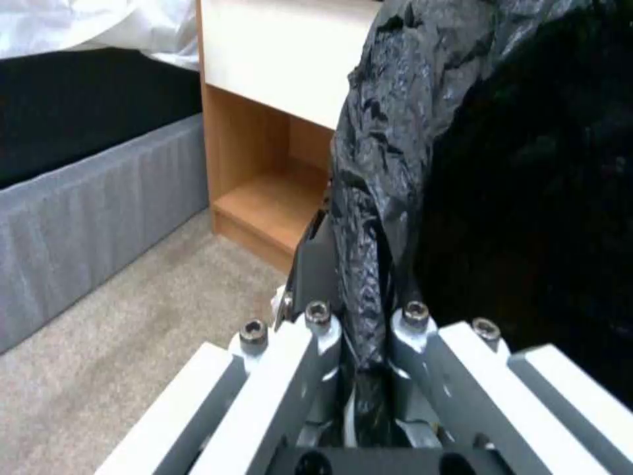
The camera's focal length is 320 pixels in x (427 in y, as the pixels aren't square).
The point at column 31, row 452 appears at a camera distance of 42.3cm.
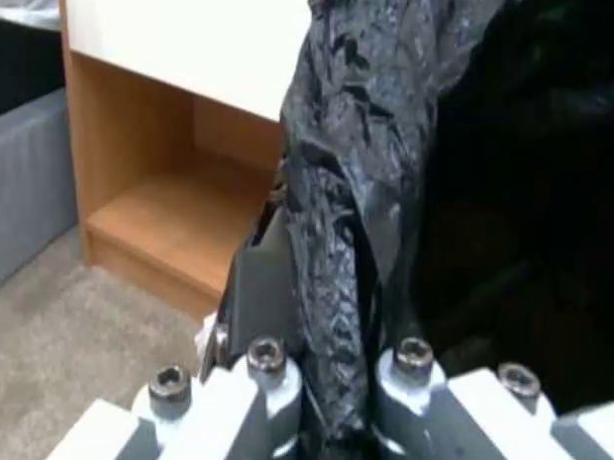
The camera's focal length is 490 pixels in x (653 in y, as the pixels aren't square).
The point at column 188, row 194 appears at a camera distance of 83.3cm.
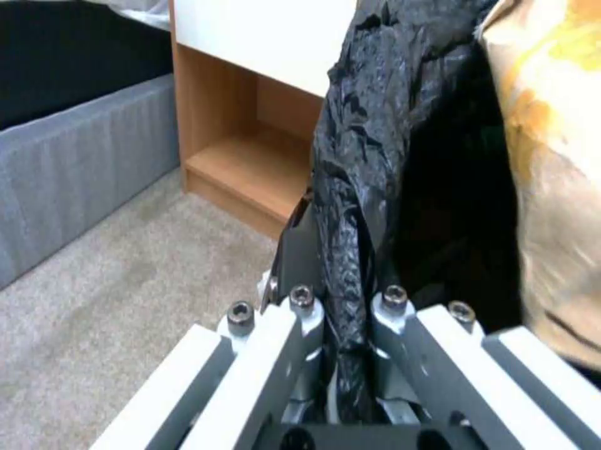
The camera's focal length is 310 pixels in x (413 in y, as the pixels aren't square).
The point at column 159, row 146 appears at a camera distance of 76.4cm.
